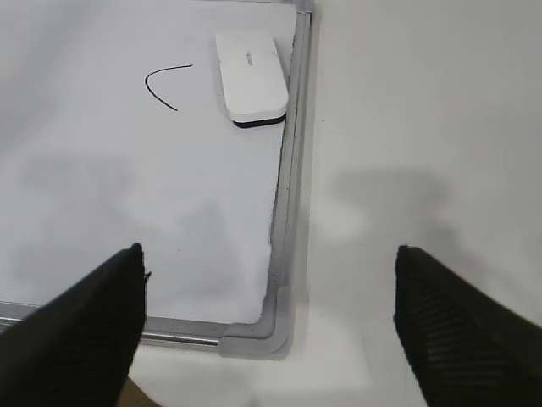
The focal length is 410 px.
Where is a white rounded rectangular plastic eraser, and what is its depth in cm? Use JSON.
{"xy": [251, 68], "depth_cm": 43.3}
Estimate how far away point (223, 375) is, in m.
0.299
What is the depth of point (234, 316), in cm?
31.1
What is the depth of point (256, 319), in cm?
30.8
